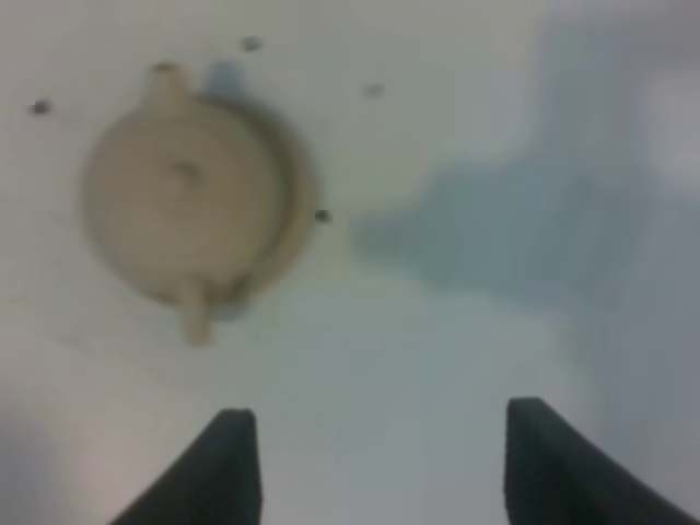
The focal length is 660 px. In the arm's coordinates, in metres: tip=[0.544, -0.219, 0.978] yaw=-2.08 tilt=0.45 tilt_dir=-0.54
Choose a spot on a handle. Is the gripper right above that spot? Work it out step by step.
Handle: at (190, 289)
Where the gripper would land: (334, 344)
Offset right in the image ≈ -0.064 m
Offset up in the image ≈ 0.027 m
Image right, in the arm's axes = (cos(yaw), sin(yaw)) = (cos(-2.08), sin(-2.08)) = (-0.487, -0.873)
Image up, in the arm's axes = (-sin(yaw), cos(yaw)) = (0.873, -0.487)
Move = offset right * image right + offset up * image up = -0.064 * (-0.487, -0.873) + 0.027 * (0.873, -0.487) = (0.055, 0.043) m
Goal = tip + move = (0.544, -0.219) + (0.055, 0.043) = (0.599, -0.176) m
Length of the move = sqrt(0.055^2 + 0.043^2) = 0.070 m
Lined up (within 0.02 m)? 0.070 >= 0.02, so no
